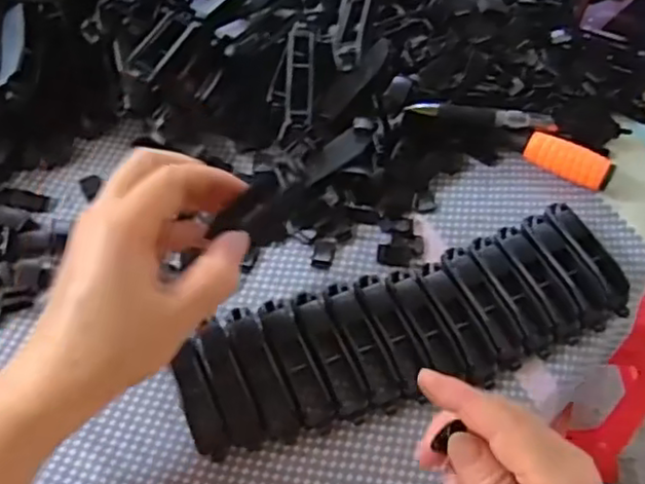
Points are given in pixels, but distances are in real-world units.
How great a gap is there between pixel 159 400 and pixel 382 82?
0.239 m

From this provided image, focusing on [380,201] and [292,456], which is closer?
[292,456]

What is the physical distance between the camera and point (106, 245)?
281 millimetres

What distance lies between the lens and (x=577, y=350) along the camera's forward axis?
15.09 inches

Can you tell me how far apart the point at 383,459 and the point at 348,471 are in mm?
19

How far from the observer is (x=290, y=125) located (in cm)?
43.1

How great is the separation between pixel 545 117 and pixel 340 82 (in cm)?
13.5

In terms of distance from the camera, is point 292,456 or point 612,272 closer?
point 292,456

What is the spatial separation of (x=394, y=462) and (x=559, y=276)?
0.460ft

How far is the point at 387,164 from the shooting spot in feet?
1.410

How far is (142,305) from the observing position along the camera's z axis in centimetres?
27.8

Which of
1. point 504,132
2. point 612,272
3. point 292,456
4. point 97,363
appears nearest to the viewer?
point 97,363

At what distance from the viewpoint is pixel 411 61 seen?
44.5cm

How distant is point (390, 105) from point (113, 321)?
0.240m

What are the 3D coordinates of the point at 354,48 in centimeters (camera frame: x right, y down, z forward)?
(2.0, -12.2, 43.6)

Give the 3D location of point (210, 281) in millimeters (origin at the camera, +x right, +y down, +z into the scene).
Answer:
(-47, 17, 289)

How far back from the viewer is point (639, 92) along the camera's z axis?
0.487 meters

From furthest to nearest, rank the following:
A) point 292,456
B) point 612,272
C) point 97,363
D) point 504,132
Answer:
1. point 504,132
2. point 612,272
3. point 292,456
4. point 97,363

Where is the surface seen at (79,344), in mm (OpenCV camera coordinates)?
(-96, 41, 272)

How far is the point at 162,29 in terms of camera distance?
0.438 meters

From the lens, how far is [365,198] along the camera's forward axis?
42.9 centimetres

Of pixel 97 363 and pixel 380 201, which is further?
pixel 380 201

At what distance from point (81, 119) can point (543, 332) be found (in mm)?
317
